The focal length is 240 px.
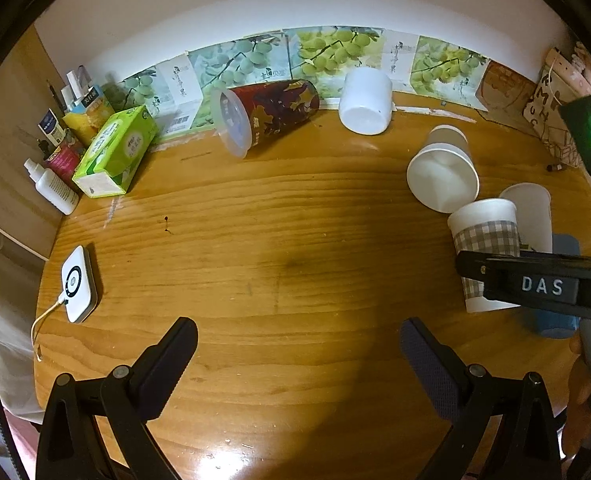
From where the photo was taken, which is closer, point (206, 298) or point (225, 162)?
point (206, 298)

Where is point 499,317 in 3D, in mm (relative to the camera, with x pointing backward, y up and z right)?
(-163, -72, 197)

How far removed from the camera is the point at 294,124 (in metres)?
0.269

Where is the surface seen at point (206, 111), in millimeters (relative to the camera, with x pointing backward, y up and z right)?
(-330, 207, -142)

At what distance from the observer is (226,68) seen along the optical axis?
12.24 inches

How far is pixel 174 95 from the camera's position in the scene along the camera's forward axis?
0.338 metres

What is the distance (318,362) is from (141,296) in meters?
0.182

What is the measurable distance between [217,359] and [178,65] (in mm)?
421

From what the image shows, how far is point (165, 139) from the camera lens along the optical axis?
0.313m

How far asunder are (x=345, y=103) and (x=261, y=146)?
112mm

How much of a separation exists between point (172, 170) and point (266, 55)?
22.6 centimetres

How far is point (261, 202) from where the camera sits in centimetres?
23.9

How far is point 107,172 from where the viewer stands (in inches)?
8.85

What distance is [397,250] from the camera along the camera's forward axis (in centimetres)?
20.4

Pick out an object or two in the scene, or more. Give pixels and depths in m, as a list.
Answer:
- green tissue box (115, 151): 0.232 m

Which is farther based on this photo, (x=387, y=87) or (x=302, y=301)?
(x=387, y=87)

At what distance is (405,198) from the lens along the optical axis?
0.745ft

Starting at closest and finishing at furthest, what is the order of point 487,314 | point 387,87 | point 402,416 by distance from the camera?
1. point 402,416
2. point 487,314
3. point 387,87
